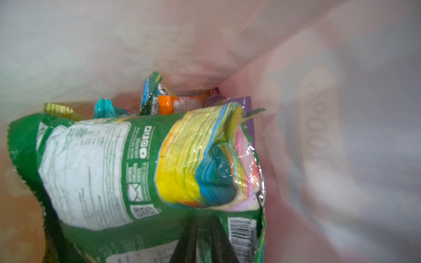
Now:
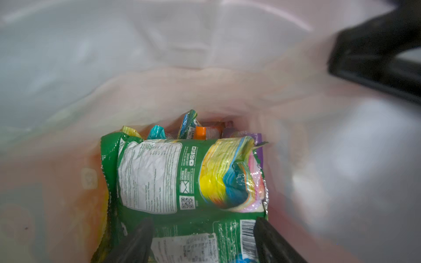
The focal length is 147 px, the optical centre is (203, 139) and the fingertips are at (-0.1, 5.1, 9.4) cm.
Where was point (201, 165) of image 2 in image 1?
[158, 156]
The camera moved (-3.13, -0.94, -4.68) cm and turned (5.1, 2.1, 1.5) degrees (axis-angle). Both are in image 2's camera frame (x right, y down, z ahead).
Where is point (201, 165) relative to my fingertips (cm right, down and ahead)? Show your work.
In image 1: (158, 156)
Lens distortion: small
With the camera's turn undone = (158, 156) rotated by (-5.1, -2.1, -1.5) degrees = (152, 171)
Parallax in x = 152 - 201 = -49 px
Pixels from centre = 152 - 203 = -51 px
Depth = (focal length * move right - pixels from centre * move ahead) / parallax = (147 * (-3.13) - (-51) * (-4.68)) / (-49) = (-460.11 - 238.68) / (-49) = -698.79 / (-49) = 14.3 cm
Right of the camera ~ -0.3 cm
Down from the camera ~ 2.4 cm
From the fingertips = (right, down, depth) - fingertips = (-0.3, 2.4, 14.3) - (-0.1, 5.1, 9.4) = (-0.2, -2.7, 4.9) cm
Would the fingertips close on that exact spot? no
